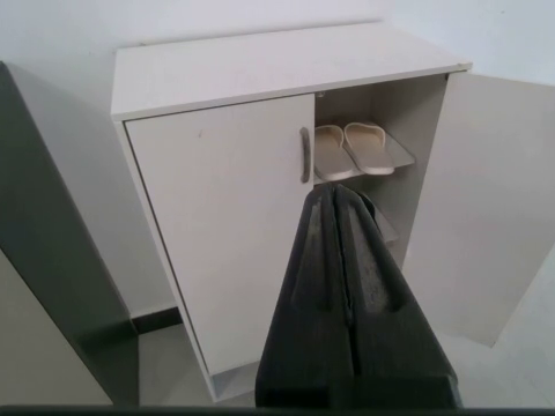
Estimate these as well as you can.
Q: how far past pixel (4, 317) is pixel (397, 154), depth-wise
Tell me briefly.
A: Pixel (397, 154) sits 132 mm further back.
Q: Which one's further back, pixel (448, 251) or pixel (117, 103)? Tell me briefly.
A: That's pixel (448, 251).
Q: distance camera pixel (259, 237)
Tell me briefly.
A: That's 630 mm.
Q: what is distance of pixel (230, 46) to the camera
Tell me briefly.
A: It's 634 mm away.
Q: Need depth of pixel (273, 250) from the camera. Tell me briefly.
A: Depth: 658 mm.
